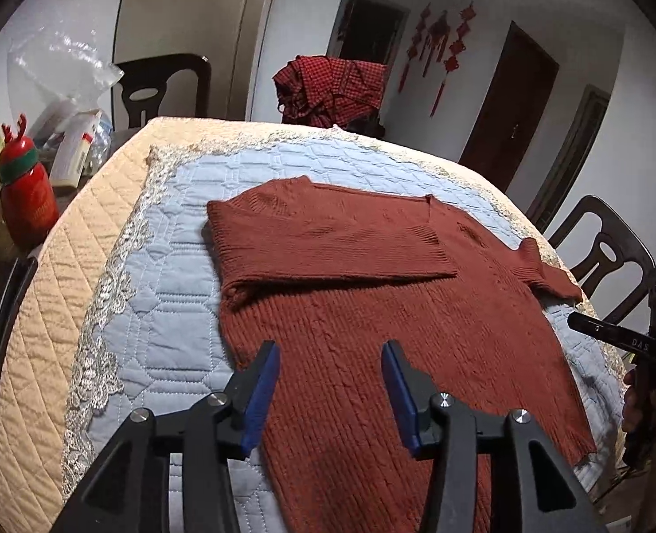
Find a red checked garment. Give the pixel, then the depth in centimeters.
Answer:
(333, 88), 96.0 centimeters

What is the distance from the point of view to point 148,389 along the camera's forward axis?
12.6cm

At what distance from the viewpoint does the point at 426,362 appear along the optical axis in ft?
0.588

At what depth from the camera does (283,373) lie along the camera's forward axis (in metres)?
0.154

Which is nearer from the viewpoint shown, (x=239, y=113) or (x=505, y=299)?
(x=505, y=299)

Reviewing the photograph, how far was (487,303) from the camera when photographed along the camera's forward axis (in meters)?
0.244

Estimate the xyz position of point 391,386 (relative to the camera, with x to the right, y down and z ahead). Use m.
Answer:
(0.024, 0.046, 0.095)

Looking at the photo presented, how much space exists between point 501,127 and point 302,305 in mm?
2930

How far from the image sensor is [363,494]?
107mm

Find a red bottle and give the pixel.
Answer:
(25, 192)

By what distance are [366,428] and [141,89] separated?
0.891 meters

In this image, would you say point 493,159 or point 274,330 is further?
point 493,159

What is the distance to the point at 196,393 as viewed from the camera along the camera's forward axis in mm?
136

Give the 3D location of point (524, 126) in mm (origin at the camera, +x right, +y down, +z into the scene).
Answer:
(2072, -1507, 2055)

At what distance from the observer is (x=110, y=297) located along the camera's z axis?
0.160m

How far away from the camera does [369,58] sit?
8.914 feet

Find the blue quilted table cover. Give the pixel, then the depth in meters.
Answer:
(165, 307), 0.171 meters

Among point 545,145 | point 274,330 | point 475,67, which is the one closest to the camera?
point 274,330

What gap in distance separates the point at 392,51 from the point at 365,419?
3.830 metres

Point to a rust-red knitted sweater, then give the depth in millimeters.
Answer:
[377,307], 210 millimeters

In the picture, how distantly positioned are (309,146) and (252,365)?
450mm
